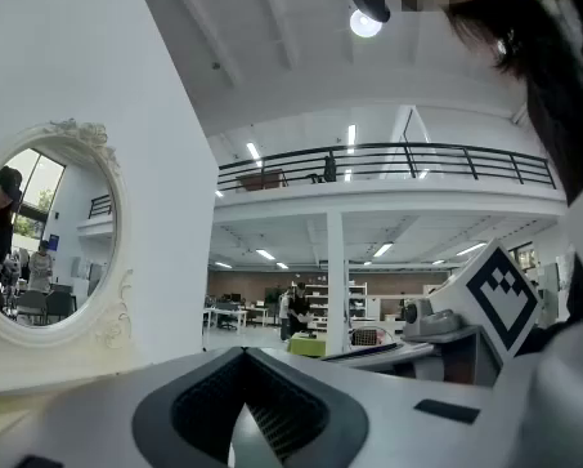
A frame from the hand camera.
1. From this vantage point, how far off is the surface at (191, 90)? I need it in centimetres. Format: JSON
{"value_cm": 353.7}
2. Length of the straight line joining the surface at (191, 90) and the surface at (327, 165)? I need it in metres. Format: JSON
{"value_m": 3.489}
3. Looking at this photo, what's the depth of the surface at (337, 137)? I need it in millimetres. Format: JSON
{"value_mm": 5171}
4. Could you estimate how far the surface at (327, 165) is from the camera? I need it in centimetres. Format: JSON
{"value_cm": 362.7}
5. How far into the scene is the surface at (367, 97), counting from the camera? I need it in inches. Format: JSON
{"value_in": 144.6}
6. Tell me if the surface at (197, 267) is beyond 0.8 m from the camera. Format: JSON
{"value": true}
